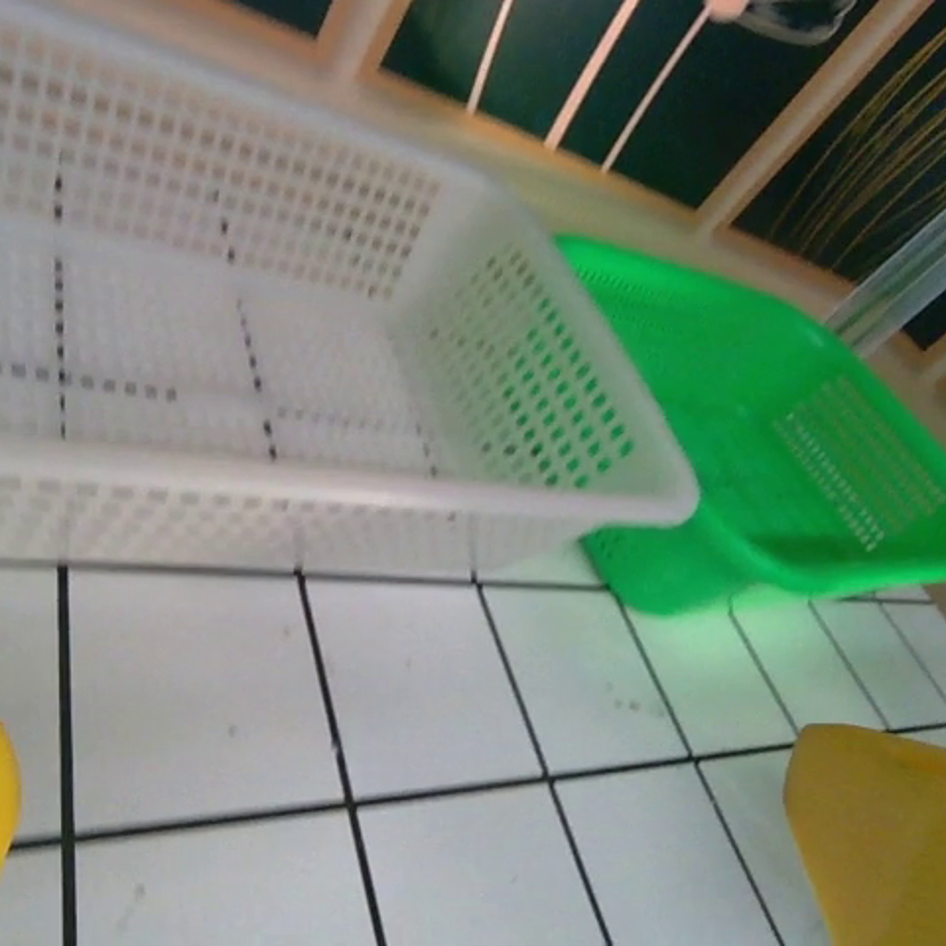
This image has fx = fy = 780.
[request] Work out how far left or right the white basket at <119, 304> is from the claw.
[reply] For the fingers to line up with the white basket at <119, 304>, the hand should shift 14.0 centimetres to the left.
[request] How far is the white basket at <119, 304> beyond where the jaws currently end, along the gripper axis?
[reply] The gripper's remaining advance to be level with the white basket at <119, 304> is 32.3 centimetres.
